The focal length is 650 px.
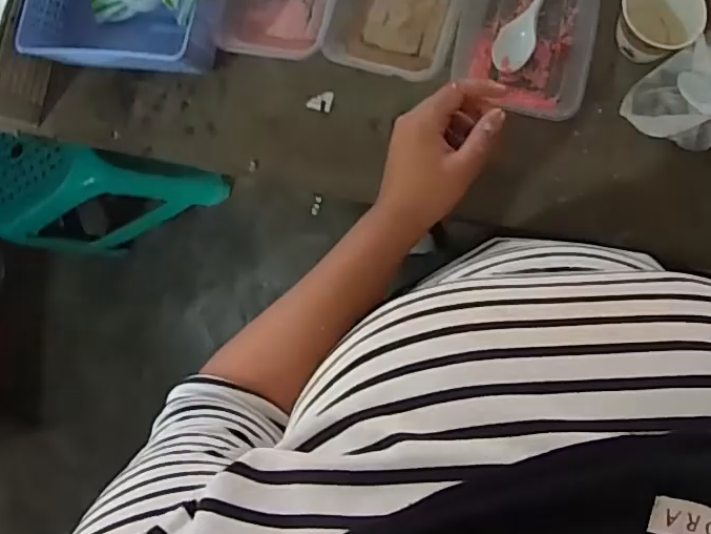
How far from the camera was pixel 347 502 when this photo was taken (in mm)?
225

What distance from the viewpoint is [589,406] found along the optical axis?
231 millimetres

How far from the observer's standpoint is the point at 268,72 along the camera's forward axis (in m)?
0.62

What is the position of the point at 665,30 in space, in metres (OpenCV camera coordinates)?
(0.299, -0.223, 0.541)

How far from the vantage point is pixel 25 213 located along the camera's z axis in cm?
113.6

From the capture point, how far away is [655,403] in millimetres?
225

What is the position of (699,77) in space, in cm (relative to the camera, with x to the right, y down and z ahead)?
(32.6, -17.4, 53.2)

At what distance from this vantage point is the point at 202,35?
586 mm

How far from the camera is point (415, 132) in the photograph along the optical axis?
48.5cm

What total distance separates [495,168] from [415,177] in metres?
0.14

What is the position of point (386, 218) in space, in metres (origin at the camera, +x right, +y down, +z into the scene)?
(0.023, -0.036, 0.480)

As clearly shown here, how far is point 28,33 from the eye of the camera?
0.59 metres

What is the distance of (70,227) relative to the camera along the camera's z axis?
1.46 meters
